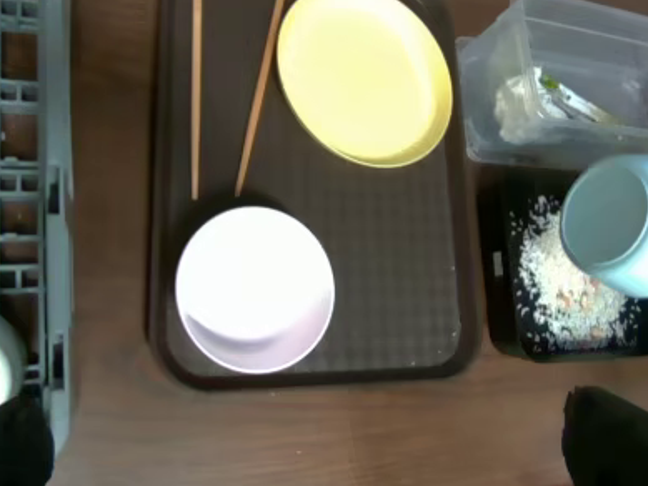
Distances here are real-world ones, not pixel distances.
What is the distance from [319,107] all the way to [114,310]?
0.249 meters

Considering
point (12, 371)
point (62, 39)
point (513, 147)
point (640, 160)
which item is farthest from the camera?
point (513, 147)

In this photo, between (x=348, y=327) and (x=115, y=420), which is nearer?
(x=115, y=420)

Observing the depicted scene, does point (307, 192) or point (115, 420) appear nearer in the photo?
point (115, 420)

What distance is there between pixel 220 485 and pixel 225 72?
33.2 centimetres

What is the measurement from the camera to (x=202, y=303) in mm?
410

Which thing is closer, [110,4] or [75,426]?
[75,426]

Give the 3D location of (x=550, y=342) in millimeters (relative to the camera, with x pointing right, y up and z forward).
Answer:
(230, -101, 563)

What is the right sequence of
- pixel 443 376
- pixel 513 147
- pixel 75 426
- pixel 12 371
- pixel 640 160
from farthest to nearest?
pixel 513 147, pixel 443 376, pixel 640 160, pixel 75 426, pixel 12 371

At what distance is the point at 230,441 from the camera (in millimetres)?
411

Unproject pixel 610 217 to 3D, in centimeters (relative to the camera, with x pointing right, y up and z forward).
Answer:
(22.1, 2.0, 42.7)

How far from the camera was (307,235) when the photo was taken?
1.360 feet

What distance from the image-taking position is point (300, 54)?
1.610ft

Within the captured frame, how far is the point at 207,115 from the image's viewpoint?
445mm

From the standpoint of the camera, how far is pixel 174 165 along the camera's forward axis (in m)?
0.426

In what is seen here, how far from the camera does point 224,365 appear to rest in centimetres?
37.9

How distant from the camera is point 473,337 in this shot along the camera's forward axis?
52.1 cm

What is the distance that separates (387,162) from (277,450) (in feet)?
0.875

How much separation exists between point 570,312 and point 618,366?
0.087 m

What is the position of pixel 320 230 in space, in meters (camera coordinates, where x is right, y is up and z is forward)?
(-0.004, 0.011, 0.472)

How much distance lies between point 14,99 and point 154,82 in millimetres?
106

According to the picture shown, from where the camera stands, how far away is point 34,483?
0.089 m

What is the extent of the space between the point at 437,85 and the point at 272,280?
0.873 feet
